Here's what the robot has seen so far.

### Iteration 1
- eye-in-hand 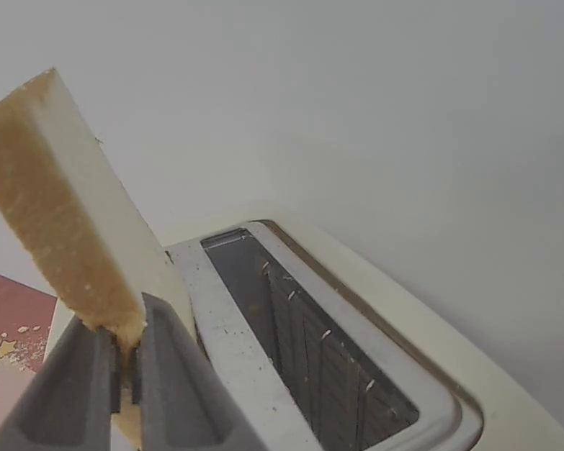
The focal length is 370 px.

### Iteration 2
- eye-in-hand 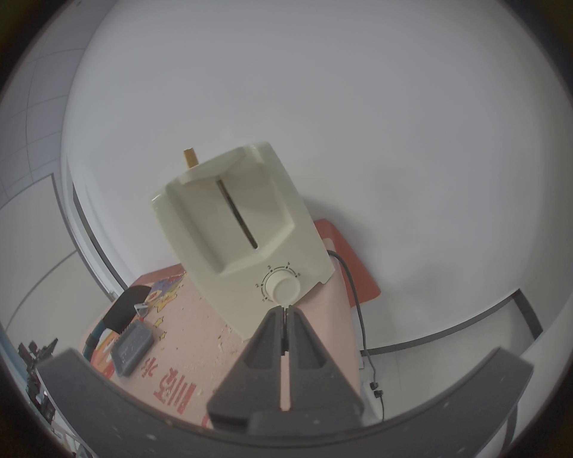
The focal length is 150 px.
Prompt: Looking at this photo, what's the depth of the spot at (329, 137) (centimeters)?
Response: Depth: 25.5 cm.

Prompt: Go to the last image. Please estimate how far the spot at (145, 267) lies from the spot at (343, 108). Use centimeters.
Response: Roughly 115.5 cm.

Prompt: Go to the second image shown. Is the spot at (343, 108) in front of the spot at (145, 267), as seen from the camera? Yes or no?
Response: Yes.

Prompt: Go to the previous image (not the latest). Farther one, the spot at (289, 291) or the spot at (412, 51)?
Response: The spot at (412, 51).

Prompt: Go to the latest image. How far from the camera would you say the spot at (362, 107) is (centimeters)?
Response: I'd say 21.4 cm.

